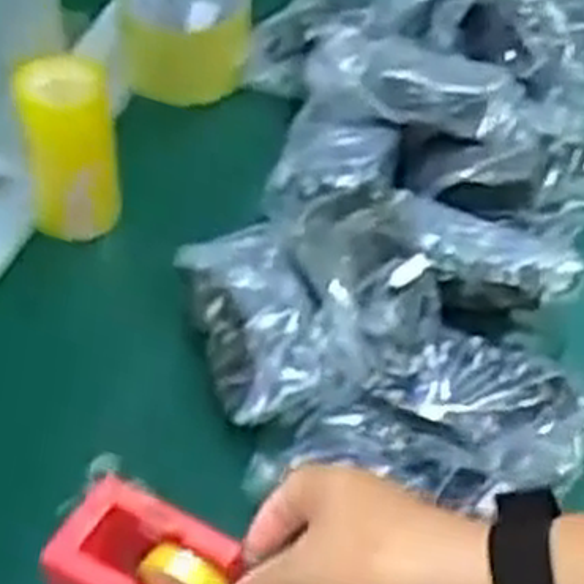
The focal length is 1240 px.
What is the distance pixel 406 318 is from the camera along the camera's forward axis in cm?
60.7

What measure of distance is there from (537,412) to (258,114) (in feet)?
0.977

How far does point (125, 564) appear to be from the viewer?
50.2cm

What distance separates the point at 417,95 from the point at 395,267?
0.149m

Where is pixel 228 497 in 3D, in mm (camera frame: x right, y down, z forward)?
(-41, 132, 790)

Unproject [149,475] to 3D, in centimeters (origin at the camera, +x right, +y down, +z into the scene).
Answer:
(-9.0, 11.6, 77.8)

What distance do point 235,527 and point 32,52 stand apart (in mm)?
317

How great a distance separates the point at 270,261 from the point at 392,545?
0.862 feet

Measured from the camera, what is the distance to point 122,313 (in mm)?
778

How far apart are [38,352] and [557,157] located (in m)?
0.329

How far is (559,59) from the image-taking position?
0.782m

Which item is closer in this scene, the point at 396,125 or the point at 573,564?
the point at 573,564

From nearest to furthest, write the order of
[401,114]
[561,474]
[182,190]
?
[561,474] < [401,114] < [182,190]

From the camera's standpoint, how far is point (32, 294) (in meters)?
0.750

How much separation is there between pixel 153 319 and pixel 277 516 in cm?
30.0

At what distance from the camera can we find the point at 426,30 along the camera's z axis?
78.3cm

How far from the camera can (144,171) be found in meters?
0.791

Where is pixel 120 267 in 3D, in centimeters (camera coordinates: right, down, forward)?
(-10.7, -1.5, 78.1)

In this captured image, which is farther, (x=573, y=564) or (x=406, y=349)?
(x=406, y=349)

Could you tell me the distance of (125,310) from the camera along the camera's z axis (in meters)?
0.780

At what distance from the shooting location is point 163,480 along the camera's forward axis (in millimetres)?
781

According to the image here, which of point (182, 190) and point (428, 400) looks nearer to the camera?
point (428, 400)

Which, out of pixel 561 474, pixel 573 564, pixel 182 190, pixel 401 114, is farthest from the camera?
pixel 182 190
